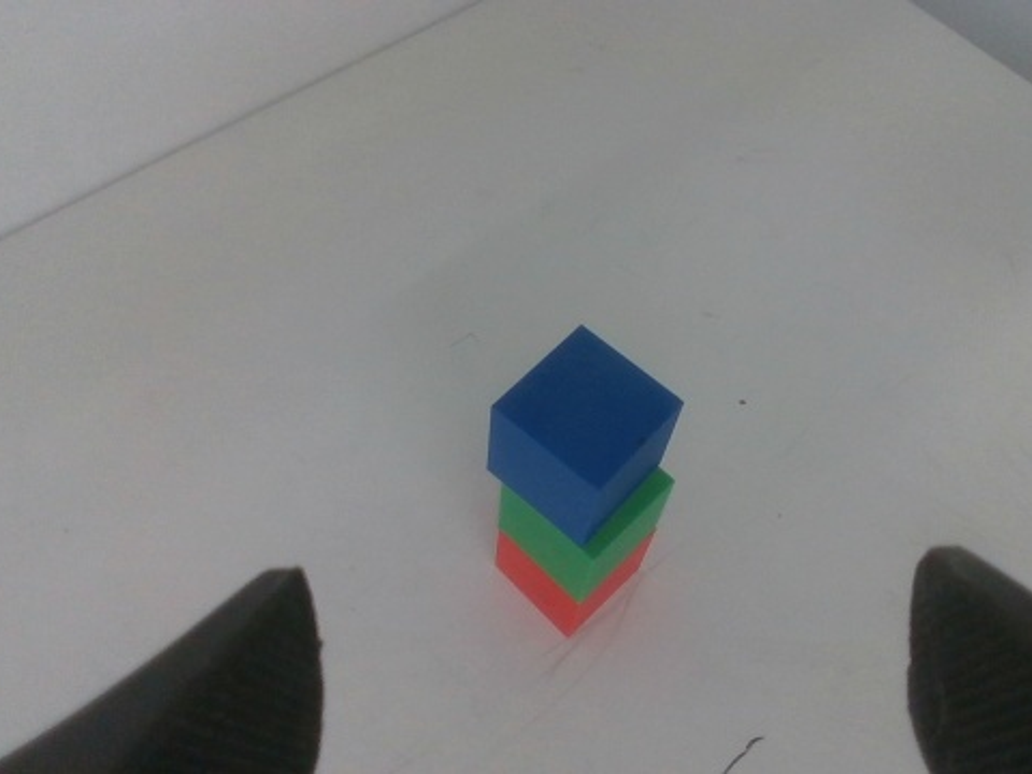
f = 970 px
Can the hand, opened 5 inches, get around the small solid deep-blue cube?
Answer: yep
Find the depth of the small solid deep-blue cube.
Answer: The photo places the small solid deep-blue cube at a depth of 13.4 inches.
